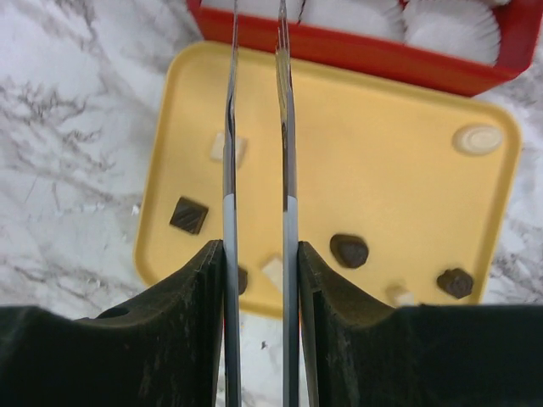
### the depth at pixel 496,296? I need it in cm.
30.3

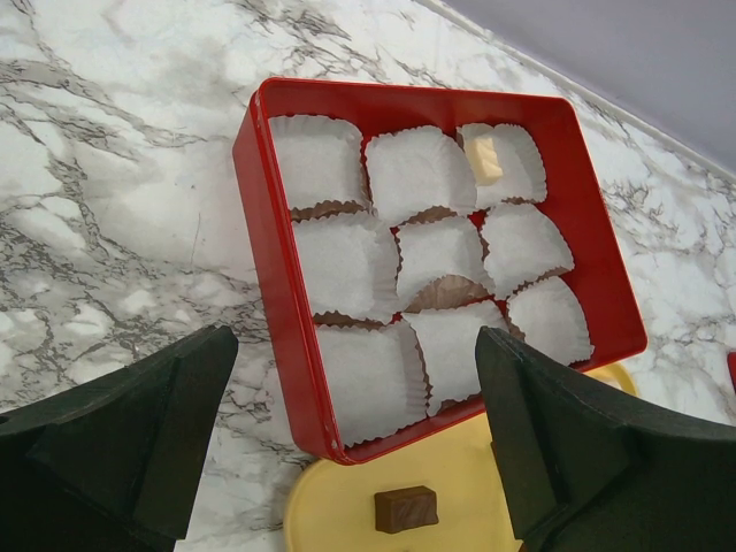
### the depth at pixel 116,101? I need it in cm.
25.5

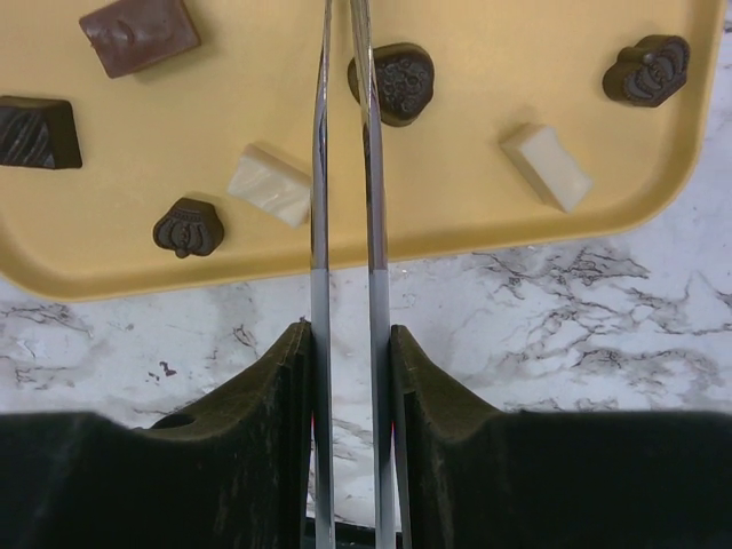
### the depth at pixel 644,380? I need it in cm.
24.7

